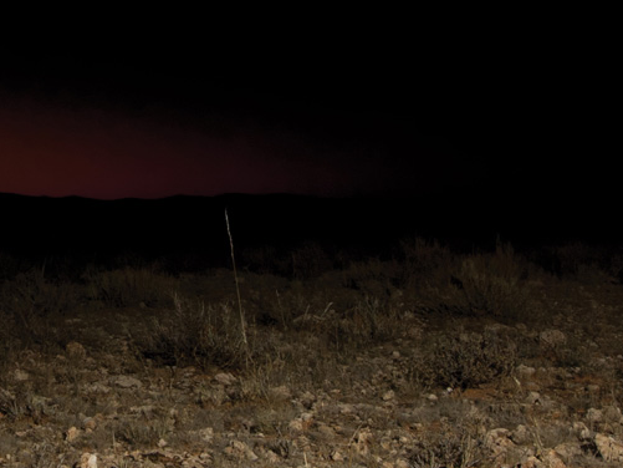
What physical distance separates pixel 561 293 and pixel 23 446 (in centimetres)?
853

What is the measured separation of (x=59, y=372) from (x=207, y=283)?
5.44 metres

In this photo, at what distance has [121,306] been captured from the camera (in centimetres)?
1146

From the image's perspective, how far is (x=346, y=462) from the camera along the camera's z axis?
6.10m

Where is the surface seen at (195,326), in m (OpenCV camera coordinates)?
(-1.18, 0.93, 8.99)

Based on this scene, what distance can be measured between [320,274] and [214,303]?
3.63m

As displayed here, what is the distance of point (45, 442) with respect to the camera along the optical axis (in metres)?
6.07

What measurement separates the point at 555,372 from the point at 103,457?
4.42 metres

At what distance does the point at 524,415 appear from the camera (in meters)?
7.24

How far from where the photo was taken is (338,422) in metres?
6.95

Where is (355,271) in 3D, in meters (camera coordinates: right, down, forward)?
(0.59, 0.60, 14.43)

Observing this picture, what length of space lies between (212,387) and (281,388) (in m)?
0.62

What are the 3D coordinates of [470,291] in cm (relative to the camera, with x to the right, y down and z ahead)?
(183, 71, 1142)

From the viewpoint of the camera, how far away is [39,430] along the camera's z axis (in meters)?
6.50

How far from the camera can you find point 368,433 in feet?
21.9

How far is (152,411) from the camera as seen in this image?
276 inches

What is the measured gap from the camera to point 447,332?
32.9 feet
